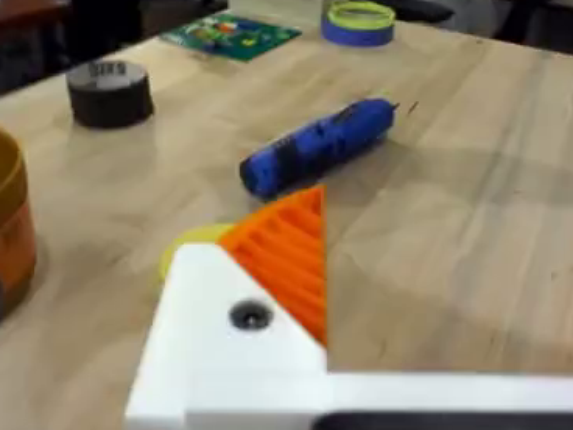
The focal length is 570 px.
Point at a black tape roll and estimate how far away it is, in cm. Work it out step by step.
Location: (106, 83)
Opposite edges: (70, 101), (148, 88)
Size in pixels = sqrt((148 - 70)^2 + (101 - 88)^2) = 79 px
True size ≈ 8.2 cm
Depth = focal length * true size / size in pixels = 570 * 8.2 / 79 = 59.2 cm
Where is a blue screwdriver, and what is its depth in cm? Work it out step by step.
Location: (321, 145)
Opposite edges: (310, 124), (331, 167)
Size in pixels = sqrt((331 - 310)^2 + (167 - 124)^2) = 48 px
True size ≈ 4.8 cm
Depth = focal length * true size / size in pixels = 570 * 4.8 / 48 = 57.0 cm
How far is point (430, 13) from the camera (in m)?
1.310
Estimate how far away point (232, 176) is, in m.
0.552
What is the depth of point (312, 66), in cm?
80.9
